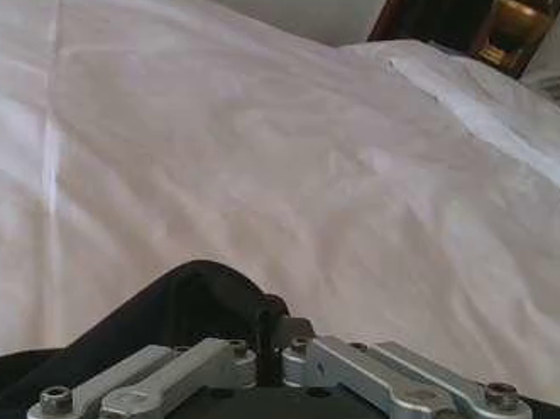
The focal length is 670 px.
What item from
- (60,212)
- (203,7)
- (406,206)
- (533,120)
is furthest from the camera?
(533,120)

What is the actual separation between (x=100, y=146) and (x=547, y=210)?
2.065 ft

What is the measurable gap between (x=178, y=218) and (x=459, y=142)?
2.227 ft

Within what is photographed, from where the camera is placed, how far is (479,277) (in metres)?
0.636

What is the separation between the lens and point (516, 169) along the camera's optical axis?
1.072m

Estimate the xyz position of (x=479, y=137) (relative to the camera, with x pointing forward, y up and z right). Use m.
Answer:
(1.206, 0.128, 0.350)

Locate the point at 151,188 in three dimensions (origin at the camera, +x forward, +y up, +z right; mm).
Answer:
(517, 17, -101)

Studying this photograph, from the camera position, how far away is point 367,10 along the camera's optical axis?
11.834 feet

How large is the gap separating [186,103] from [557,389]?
437mm

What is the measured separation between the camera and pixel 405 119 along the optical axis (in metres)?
1.049

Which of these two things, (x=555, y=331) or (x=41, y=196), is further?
(x=555, y=331)

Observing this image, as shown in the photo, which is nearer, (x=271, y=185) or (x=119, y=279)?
(x=119, y=279)

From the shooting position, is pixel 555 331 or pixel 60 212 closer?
pixel 60 212

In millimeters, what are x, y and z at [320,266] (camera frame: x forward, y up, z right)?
(532, -44, 31)

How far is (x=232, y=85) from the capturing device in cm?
82.8

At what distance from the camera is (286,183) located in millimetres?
648

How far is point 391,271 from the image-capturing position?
0.578 metres

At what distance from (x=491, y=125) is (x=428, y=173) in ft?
1.604

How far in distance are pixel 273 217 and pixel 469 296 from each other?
0.617 ft

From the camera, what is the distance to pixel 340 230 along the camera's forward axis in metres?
0.600

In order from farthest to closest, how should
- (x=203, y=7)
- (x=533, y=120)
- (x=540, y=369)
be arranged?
(x=533, y=120) → (x=203, y=7) → (x=540, y=369)

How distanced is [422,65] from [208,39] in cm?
66.8

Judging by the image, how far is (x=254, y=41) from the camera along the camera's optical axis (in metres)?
1.129
